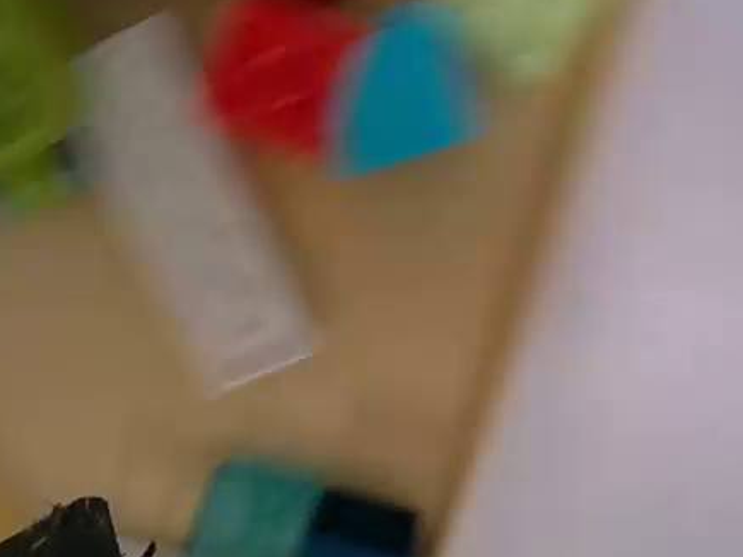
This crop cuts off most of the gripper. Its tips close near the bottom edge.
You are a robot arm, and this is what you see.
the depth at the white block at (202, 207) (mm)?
177 mm

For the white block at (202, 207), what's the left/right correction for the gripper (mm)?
left: 63 mm

